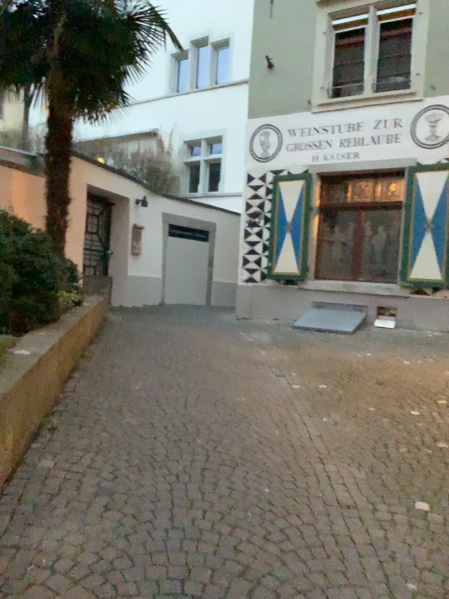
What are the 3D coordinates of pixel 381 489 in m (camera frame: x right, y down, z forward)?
(0.87, 1.08, 2.76)

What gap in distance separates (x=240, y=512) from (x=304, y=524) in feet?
0.98

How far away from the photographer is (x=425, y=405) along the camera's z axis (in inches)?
166

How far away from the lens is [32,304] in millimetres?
3953

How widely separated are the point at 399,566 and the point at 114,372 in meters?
3.06

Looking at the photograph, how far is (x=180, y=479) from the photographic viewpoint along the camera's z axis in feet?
8.64

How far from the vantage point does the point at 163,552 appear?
79.4 inches

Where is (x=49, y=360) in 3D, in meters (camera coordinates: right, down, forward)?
(-1.12, 0.43, 3.22)

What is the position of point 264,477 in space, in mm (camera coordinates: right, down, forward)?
(227, 1028, 2787)

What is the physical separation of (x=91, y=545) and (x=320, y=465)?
1520 millimetres

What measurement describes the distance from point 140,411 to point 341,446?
1425mm

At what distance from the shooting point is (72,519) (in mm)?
2160

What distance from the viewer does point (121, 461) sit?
2768mm

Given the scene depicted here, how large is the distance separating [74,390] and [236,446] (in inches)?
56.5

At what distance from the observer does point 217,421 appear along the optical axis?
3613 mm

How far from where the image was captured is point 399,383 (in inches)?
191

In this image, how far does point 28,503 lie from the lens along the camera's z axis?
225 cm
